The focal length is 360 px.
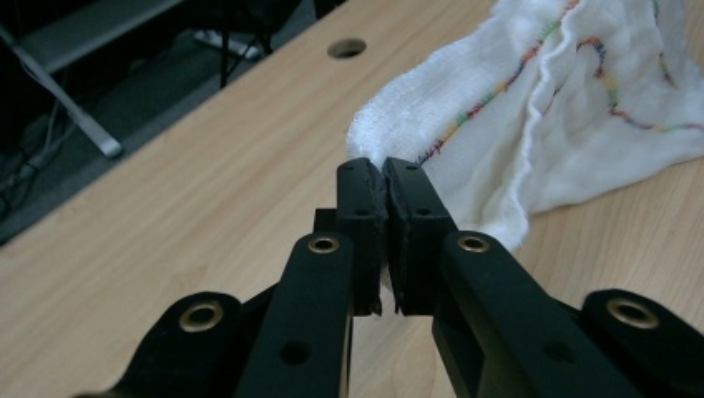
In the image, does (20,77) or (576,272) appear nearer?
(576,272)

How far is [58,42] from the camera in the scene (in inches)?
58.28

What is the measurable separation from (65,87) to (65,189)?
630mm

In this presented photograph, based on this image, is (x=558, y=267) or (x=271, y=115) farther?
(x=271, y=115)

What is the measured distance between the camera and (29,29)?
1.561m

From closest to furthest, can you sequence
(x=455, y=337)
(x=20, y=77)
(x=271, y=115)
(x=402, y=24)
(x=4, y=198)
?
(x=455, y=337) < (x=271, y=115) < (x=402, y=24) < (x=4, y=198) < (x=20, y=77)

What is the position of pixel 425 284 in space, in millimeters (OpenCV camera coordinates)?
(17, 19, 82)

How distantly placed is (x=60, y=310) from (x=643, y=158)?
451 millimetres

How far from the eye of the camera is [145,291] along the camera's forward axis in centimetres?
27.3

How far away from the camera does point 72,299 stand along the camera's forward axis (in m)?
0.279

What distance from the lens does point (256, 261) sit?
274mm

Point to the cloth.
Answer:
(567, 108)

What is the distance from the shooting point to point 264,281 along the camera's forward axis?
263 mm

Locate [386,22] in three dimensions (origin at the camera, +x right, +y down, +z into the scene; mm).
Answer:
(45, -234, 473)

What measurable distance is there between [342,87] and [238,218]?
190 millimetres

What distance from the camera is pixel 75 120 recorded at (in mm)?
1615

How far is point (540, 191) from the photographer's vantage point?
0.248 metres

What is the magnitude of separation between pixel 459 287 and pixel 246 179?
0.293 m
